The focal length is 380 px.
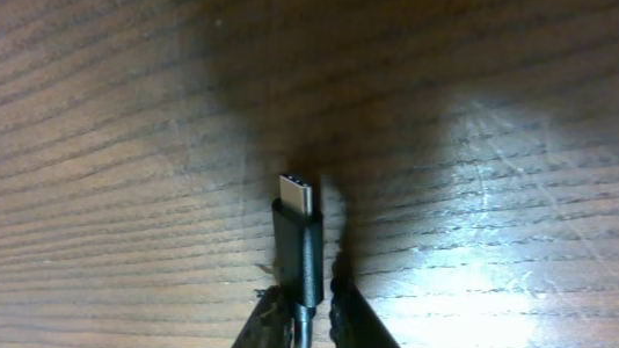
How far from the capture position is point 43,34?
0.226 ft

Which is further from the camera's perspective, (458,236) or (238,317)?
(238,317)

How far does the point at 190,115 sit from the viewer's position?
74 mm

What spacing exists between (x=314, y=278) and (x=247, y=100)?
4.3cm

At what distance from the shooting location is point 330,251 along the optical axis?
89mm

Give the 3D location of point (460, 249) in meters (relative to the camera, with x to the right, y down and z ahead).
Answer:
(0.033, 0.016, 0.082)

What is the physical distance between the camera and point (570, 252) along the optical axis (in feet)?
0.25

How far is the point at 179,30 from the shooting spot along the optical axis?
64 millimetres

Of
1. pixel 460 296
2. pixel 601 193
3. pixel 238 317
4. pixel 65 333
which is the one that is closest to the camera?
pixel 601 193

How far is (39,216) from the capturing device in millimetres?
102

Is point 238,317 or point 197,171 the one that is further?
point 238,317

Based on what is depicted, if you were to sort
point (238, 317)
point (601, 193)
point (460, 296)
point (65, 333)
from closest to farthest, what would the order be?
point (601, 193)
point (460, 296)
point (238, 317)
point (65, 333)

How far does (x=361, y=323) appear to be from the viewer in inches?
2.84

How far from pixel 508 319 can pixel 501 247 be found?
2.5 centimetres

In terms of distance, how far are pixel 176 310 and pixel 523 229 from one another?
100 mm

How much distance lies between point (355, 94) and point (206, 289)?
7.4 centimetres

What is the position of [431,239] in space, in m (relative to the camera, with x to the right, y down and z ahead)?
(0.026, 0.014, 0.081)

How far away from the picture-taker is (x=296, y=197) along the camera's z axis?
0.08 meters

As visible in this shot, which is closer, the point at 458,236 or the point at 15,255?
the point at 458,236

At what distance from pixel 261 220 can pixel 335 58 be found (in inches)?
1.65

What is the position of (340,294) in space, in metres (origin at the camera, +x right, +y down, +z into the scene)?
(0.007, 0.027, 0.086)

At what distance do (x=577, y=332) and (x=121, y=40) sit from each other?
11.8 centimetres

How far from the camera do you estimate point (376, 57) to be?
0.201 feet
